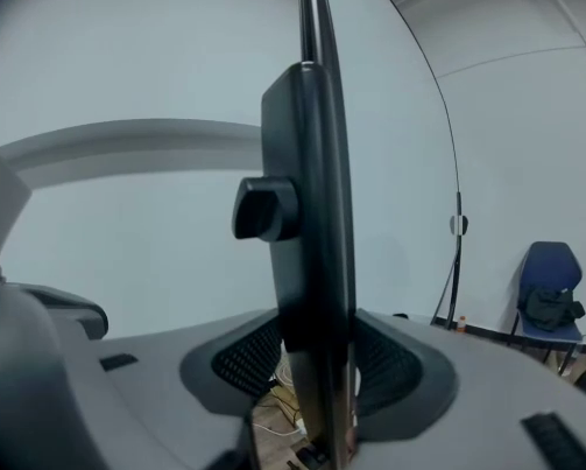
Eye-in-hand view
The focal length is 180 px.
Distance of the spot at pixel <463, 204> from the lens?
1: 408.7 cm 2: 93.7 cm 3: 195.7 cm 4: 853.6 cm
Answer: 2
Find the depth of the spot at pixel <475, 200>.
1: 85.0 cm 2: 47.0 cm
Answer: 1
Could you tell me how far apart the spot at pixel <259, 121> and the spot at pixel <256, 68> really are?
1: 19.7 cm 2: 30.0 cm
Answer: 2
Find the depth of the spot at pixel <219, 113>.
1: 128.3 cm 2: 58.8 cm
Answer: 2
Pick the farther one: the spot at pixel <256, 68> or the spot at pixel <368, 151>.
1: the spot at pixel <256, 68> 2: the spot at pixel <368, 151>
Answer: 2
